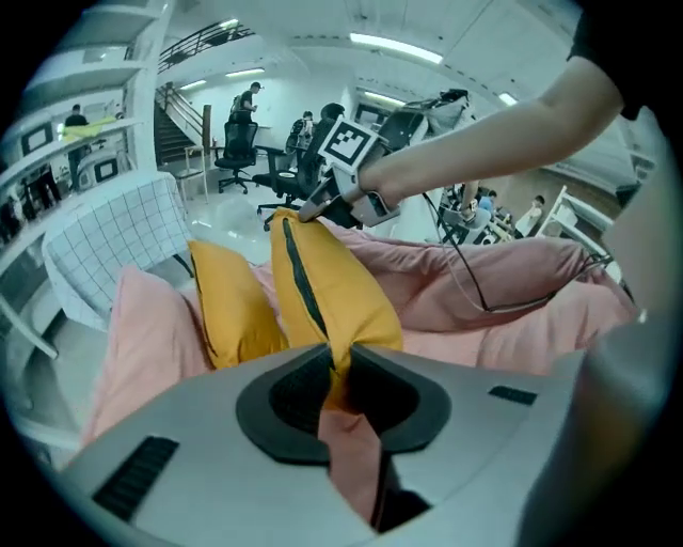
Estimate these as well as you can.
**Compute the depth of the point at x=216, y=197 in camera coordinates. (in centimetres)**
around 174.3cm

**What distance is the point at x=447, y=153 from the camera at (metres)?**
around 0.132m

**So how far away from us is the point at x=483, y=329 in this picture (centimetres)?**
around 19.4cm

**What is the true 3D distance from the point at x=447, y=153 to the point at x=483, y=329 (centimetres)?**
around 25.6cm

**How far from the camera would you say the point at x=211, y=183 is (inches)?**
around 77.6in

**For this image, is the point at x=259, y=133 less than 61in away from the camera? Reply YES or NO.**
NO

